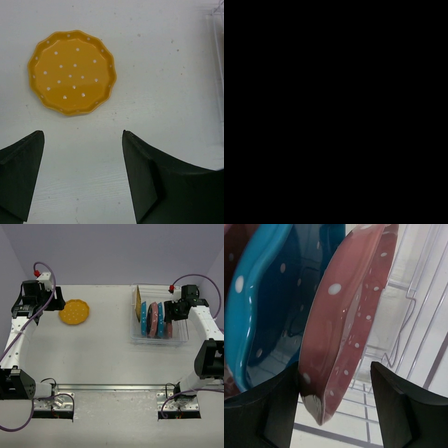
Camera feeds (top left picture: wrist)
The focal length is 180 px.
Could a parallel gripper set to 0.12 m close around the yellow plate at (72, 71)? Answer yes or no.
No.
Distance from the desk at (163, 60) to the yellow plate at (72, 71)? Reply in plain English.
Best guess: 0.229 m.
